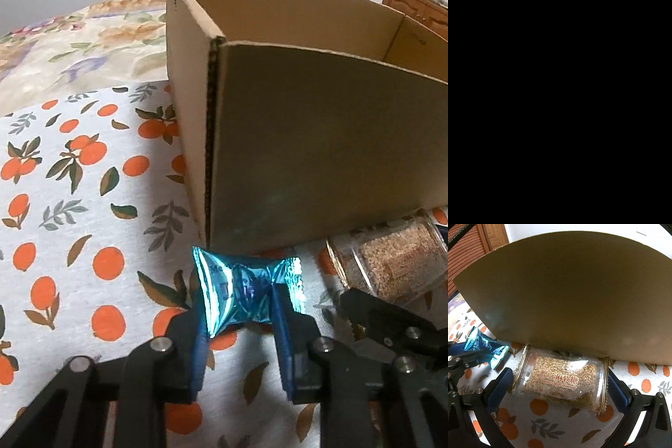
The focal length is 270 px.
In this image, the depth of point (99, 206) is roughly 17.4 cm.
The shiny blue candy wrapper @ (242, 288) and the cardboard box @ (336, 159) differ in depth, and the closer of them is the cardboard box.
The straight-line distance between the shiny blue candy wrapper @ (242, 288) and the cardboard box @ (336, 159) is 6.7 cm.
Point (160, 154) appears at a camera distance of 20.4 cm.
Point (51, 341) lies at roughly 12.3 cm from the camera.
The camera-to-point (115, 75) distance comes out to 33.0 cm.
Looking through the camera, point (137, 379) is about 6.3 cm away.
